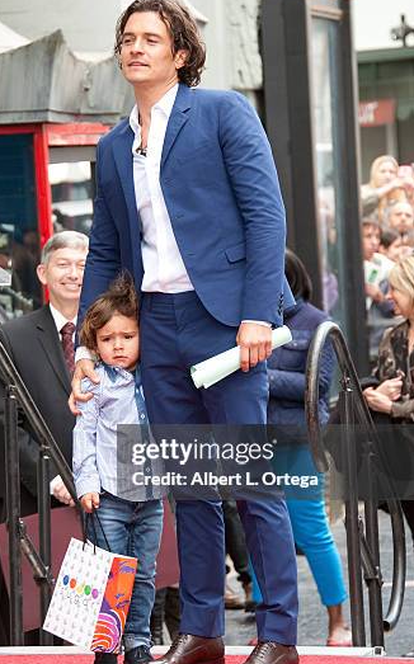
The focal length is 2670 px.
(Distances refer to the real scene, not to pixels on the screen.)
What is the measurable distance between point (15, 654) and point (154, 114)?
211 centimetres

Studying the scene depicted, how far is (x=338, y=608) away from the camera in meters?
12.0

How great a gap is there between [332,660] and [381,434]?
315cm

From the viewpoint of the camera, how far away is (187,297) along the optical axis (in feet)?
24.4

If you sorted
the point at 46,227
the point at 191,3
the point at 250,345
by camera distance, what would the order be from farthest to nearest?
the point at 191,3 → the point at 46,227 → the point at 250,345

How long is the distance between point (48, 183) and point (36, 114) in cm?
40

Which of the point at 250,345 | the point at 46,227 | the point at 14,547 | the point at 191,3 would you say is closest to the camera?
the point at 250,345

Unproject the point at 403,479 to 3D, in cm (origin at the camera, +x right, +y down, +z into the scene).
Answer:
(80, 60, 1084)

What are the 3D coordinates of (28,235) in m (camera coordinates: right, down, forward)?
(-0.94, -0.51, 14.06)

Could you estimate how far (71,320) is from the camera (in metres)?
10.4

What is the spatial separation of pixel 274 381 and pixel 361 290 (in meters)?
7.79

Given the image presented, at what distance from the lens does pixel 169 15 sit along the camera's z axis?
7475 millimetres

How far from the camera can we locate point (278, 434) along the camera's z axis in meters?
10.5

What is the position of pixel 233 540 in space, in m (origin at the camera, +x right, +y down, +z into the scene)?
(0.13, 1.04, 13.29)

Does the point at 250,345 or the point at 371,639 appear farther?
the point at 371,639

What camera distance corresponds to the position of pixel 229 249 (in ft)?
24.4

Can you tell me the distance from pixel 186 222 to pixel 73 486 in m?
2.12

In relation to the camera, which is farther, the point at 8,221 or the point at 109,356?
the point at 8,221

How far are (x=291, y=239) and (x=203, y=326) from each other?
1094cm

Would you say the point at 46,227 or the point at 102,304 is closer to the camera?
the point at 102,304

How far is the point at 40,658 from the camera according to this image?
28.2 ft

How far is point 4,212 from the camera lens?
14.1m

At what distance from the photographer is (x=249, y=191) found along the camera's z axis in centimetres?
734
